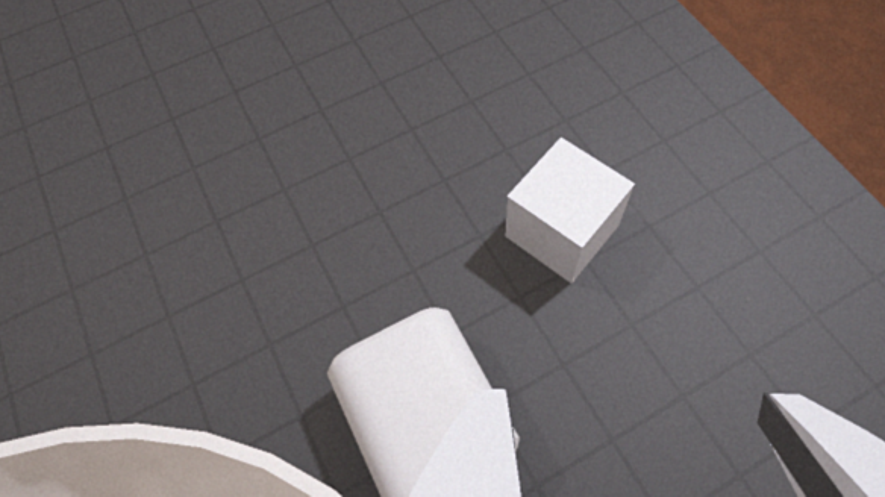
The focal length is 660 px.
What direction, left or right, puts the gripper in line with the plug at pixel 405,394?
Left.
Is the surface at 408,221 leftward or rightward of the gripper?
Left.
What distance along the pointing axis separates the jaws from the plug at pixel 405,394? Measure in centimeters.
About 4.4 cm.
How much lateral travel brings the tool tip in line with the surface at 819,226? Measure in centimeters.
Right: 8.5 cm.
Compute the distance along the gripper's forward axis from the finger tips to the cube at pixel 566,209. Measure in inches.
About 3.2 in.
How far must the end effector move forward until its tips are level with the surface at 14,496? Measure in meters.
About 0.018 m.
